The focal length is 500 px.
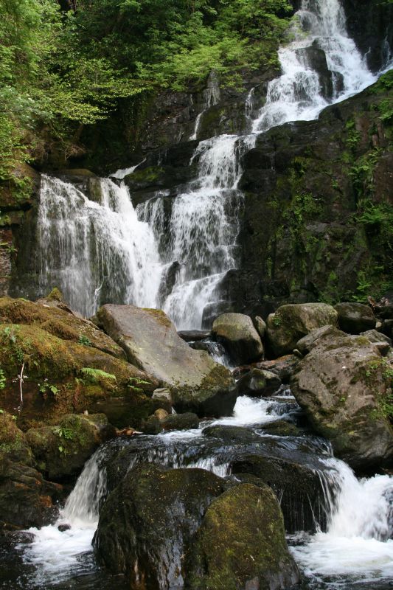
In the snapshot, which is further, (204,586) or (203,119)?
(203,119)

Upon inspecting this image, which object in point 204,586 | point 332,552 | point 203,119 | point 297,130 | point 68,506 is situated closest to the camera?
point 204,586

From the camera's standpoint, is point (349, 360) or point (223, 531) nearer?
point (223, 531)

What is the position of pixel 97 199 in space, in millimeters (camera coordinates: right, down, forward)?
(-3714, -3589, 18844)

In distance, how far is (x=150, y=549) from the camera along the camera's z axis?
4828mm

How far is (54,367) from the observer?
783 centimetres

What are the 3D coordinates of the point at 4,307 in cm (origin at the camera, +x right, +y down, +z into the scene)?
(-339, 23, 887)

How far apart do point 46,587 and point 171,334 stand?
635 cm

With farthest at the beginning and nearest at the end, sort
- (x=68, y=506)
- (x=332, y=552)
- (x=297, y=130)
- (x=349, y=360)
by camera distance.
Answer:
(x=297, y=130) > (x=349, y=360) > (x=68, y=506) > (x=332, y=552)

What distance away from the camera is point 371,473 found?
702 centimetres

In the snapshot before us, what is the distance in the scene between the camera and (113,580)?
16.0 ft

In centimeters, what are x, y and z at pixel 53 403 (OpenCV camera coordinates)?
(-220, 167, 772)

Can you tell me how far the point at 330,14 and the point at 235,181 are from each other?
1688cm

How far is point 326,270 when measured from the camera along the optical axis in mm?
15539

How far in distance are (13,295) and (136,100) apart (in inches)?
535

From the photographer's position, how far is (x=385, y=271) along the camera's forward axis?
49.2 feet

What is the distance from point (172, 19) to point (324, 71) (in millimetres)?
8808

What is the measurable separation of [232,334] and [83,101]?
15.1m

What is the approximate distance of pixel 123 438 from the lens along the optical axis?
7629mm

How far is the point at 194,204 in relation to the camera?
18.4m

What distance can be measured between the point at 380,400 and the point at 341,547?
250 centimetres

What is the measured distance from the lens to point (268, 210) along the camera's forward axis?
17.5 m
